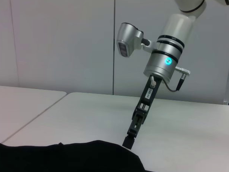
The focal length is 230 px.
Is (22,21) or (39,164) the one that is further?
(22,21)

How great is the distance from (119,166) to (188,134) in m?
0.215

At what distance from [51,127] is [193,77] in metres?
0.477

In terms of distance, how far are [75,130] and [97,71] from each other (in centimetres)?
30.6

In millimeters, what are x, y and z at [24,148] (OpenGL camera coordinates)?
(-179, -125, -461)

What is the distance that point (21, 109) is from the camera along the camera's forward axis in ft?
2.175

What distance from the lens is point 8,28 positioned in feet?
2.683

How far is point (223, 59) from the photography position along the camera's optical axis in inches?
28.87

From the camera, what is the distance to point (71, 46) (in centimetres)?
80.0

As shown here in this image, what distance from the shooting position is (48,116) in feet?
2.058

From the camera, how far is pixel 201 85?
0.768 m

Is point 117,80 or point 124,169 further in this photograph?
point 117,80

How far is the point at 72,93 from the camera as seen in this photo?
813mm

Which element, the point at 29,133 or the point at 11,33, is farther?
the point at 11,33

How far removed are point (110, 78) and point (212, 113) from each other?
0.343 meters

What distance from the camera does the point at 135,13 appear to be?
0.733m

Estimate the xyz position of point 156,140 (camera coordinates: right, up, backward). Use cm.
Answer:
(9.4, -12.2, -51.8)

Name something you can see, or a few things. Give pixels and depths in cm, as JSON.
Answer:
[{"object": "plain pale wall", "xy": [63, 41], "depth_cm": 79.9}]
